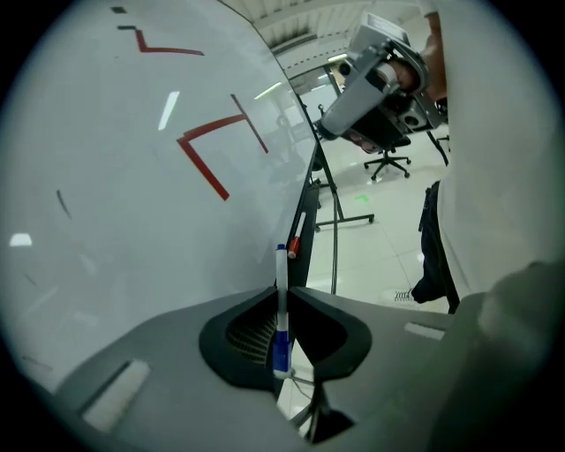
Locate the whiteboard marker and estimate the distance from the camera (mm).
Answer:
[281, 304], 101 mm

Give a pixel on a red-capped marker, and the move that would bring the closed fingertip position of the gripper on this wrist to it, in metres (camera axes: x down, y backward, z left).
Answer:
[294, 245], offset (-0.014, -0.121, -0.012)

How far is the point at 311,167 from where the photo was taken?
19.43 inches

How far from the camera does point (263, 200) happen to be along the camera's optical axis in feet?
0.667

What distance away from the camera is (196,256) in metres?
0.105

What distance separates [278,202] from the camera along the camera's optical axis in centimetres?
24.1

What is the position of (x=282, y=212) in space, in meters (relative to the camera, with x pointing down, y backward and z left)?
(-0.021, -0.246, 0.002)

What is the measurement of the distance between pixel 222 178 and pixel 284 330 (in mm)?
167

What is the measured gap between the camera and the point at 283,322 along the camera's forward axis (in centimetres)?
9.7

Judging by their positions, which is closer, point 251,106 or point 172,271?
point 172,271

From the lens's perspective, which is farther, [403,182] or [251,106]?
[403,182]

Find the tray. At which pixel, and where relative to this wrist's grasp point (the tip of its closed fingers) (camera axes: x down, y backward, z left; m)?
(305, 220), offset (-0.060, -0.172, -0.039)

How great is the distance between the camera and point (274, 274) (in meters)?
0.196

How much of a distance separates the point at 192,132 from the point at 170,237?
11.0cm

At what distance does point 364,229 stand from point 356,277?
1.550 ft

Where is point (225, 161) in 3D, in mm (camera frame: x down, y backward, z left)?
(-77, -147, 71)

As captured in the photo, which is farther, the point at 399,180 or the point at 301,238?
the point at 399,180

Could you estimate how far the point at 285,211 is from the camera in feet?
0.851

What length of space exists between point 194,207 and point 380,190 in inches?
69.75

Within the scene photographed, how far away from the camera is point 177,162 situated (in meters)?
0.097
